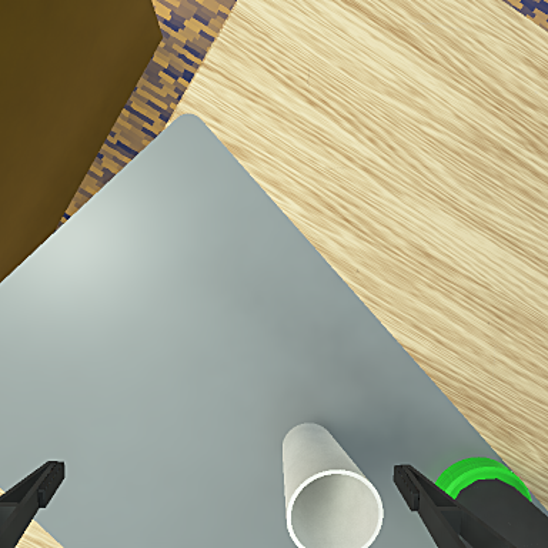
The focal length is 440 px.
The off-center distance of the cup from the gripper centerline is 8.1 centimetres to the right.
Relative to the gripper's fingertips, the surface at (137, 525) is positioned 9.0 centimetres to the left, 21.3 centimetres down and 25.3 centimetres forward.
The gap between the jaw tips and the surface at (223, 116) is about 31.4 centimetres.
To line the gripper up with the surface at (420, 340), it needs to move 17.4 centimetres to the right.
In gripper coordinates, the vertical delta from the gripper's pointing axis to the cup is 16.2 centimetres down.
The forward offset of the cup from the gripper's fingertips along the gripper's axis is 21.7 centimetres.
